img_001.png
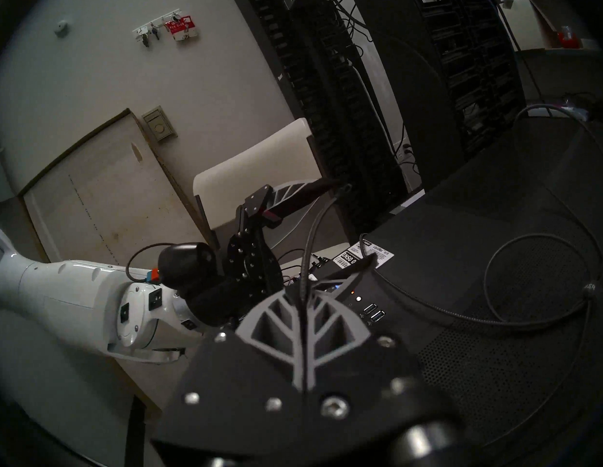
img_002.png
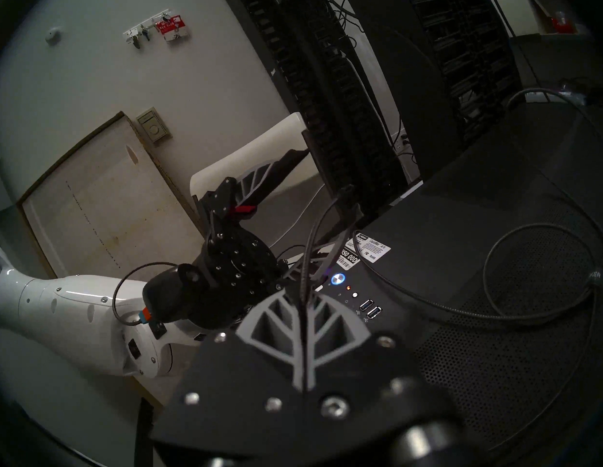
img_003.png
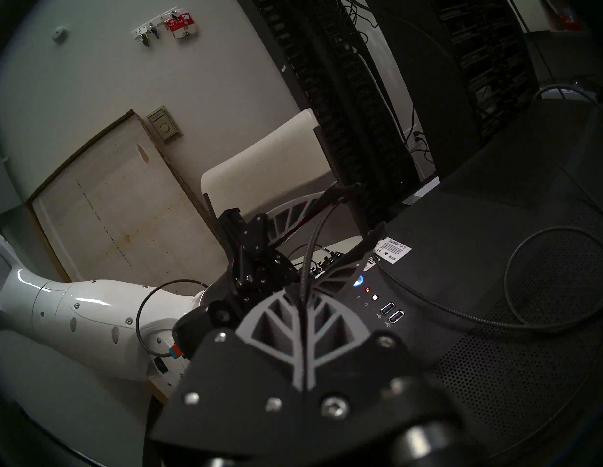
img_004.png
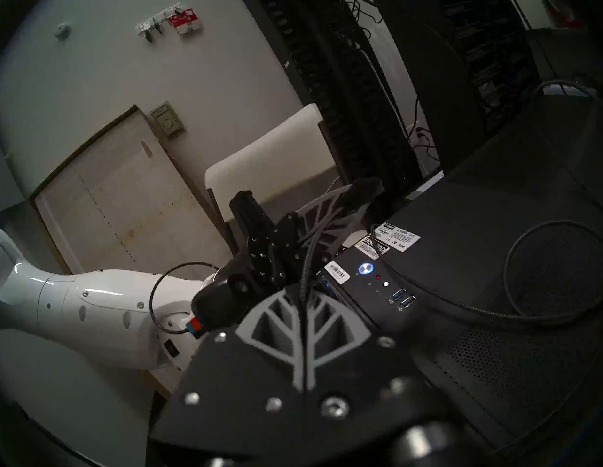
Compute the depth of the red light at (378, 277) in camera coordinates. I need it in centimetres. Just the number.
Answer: 25.5
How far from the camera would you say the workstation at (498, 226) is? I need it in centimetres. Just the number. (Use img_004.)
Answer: 21.8
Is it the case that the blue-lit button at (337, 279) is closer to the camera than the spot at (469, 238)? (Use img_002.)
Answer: No.
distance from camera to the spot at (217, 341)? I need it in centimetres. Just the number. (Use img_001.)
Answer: 7.6
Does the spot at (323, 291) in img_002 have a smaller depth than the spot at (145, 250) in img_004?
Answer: Yes.
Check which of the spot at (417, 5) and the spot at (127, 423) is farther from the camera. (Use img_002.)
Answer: spot at (127, 423)
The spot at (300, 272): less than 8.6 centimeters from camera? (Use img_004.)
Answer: No.
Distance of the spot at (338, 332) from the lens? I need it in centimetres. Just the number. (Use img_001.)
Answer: 8.9
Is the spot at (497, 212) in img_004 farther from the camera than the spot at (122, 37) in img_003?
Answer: No.
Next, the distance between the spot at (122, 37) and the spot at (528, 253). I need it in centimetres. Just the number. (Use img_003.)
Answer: 133.9
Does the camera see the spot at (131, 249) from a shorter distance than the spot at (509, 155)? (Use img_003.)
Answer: No.
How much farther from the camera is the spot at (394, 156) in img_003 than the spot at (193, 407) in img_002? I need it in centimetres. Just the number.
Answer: 101.9
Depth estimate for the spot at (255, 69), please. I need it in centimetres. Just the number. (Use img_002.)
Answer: 93.0
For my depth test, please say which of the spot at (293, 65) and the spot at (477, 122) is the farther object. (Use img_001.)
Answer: spot at (293, 65)
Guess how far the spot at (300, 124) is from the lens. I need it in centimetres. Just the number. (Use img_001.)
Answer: 72.6
